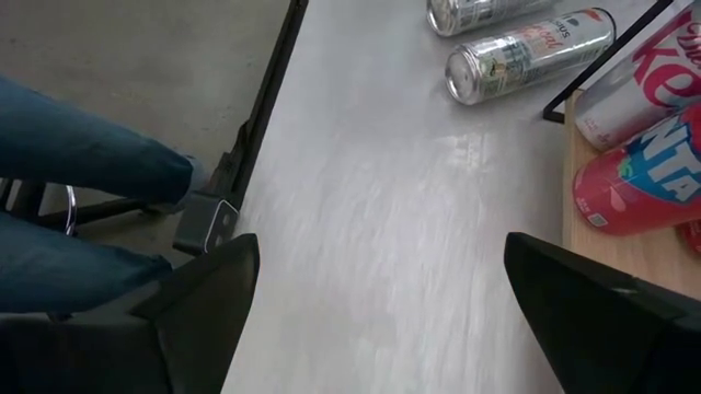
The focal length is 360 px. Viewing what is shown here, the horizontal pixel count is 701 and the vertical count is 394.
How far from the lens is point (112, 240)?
1103 mm

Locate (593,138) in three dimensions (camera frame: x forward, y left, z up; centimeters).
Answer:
(29.0, -20.3, 4.9)

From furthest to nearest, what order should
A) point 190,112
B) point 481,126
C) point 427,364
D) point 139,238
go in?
point 190,112, point 139,238, point 481,126, point 427,364

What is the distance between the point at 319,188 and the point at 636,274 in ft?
0.875

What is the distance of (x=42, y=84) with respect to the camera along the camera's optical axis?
4.187 ft

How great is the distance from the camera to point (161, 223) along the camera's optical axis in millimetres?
1124

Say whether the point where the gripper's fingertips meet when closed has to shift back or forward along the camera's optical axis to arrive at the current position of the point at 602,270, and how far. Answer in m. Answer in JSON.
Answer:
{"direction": "back", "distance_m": 0.025}

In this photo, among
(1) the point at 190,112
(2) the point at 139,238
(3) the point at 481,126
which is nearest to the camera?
(3) the point at 481,126

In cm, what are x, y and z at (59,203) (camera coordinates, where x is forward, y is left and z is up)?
(110.9, 91.0, -1.5)

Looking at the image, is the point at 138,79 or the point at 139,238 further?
the point at 138,79

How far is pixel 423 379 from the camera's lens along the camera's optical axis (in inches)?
11.22

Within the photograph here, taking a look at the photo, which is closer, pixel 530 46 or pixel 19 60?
pixel 530 46

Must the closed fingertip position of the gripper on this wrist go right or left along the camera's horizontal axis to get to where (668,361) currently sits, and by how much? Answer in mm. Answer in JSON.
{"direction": "right", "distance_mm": 45}

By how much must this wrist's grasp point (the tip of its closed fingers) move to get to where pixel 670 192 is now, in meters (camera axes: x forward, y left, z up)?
(0.097, -0.180, 0.022)

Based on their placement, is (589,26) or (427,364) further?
(589,26)

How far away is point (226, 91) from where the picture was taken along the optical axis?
1.308m

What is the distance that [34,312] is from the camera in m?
0.568

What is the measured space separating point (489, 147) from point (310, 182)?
180 millimetres

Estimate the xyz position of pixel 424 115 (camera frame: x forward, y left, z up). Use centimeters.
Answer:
(35.8, -7.8, 8.4)

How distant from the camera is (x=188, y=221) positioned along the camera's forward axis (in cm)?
26.0

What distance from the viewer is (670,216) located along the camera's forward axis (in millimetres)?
221

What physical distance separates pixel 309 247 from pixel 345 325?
72mm

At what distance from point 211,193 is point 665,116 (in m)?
0.326

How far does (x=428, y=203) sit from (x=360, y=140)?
0.089 m

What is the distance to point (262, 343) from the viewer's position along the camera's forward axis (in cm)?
28.8

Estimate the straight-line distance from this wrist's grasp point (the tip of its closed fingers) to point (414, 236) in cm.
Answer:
21.7

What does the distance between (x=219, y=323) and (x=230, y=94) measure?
4.437 feet
